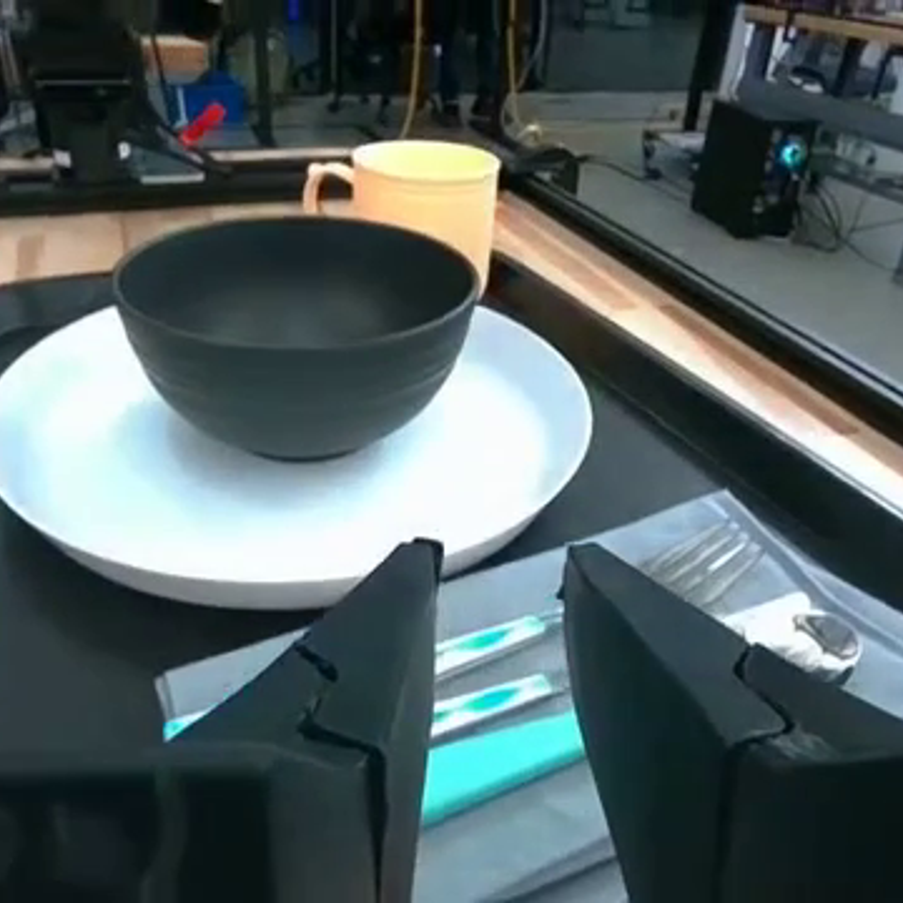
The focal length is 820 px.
Operator: Hey, how would you shift the bowl at (x=297, y=314) so it ends up where the teal handle at (x=502, y=761) is? Use the camera's left/right, up/down and forward/back.
Robot: right 3.5 in, down 5.9 in, back 7.5 in
Operator: If the gripper fingers can only open to 7.7 in, is the bowl at (x=297, y=314) narrow enough to fit between them?
Robot: yes
